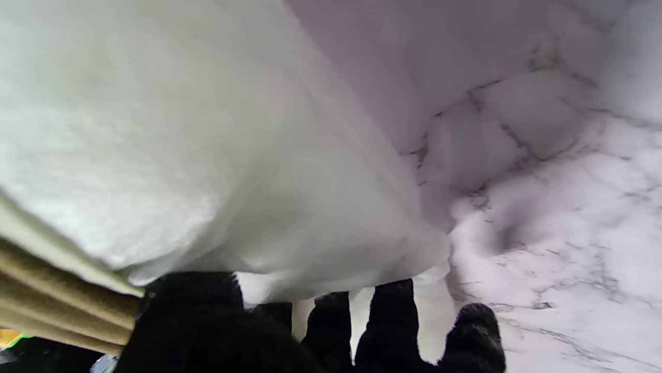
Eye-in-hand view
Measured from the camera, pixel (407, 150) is 13.5 cm away.
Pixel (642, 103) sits 9.3 cm from the camera.
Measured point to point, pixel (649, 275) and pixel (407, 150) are 14.4 cm apart.
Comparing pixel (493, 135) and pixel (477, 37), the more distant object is pixel (493, 135).
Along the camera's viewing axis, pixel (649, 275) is 14.3 cm out.
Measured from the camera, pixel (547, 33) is 8.8 cm away.
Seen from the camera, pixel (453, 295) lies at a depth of 21.4 cm.
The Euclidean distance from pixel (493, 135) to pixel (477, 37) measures 4.0 cm.
